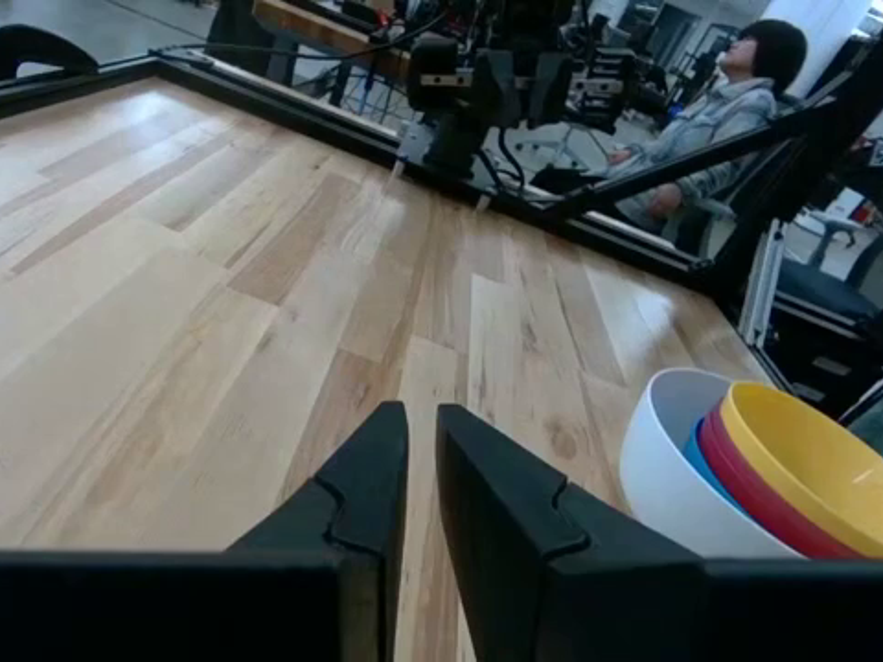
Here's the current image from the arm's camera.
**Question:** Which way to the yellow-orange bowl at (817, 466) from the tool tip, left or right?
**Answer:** Right, that's it.

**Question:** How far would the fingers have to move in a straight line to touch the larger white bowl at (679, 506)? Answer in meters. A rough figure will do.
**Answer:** 0.23 m from the fingertips.

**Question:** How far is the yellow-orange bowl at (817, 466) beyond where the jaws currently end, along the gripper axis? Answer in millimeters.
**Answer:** Around 207 mm forward.

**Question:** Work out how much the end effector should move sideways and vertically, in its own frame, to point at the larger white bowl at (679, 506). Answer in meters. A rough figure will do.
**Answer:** To line the gripper up with the larger white bowl at (679, 506) in its own frame, it should move 0.14 m right and 0.12 m down.

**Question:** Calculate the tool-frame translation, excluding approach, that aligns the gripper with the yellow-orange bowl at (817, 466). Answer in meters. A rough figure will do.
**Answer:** Move the gripper 0.25 m right and 0.14 m down.

